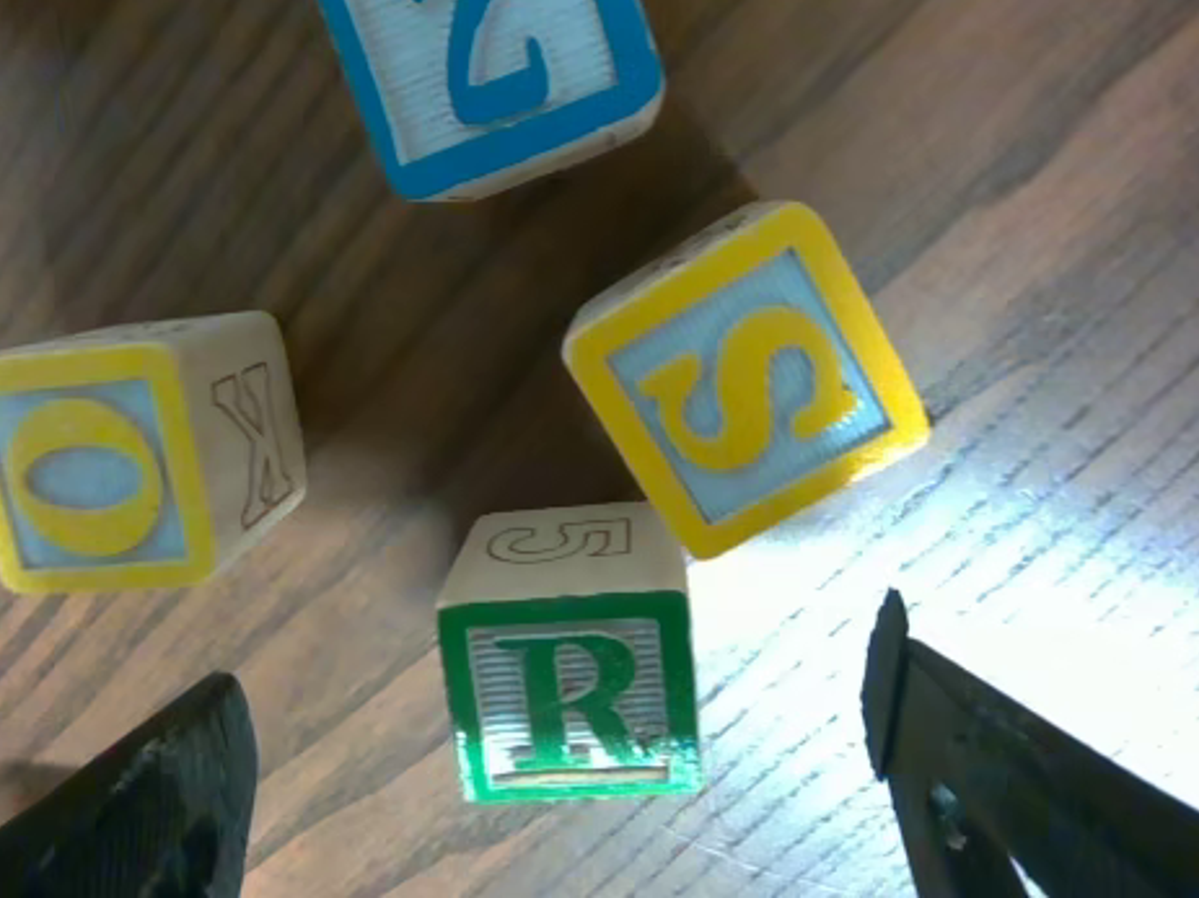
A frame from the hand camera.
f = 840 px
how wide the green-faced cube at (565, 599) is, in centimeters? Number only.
2.9

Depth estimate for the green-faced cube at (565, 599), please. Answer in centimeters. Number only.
9.7

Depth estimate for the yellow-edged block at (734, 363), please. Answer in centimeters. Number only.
8.8

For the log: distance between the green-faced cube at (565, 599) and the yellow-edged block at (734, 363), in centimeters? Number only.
3.3

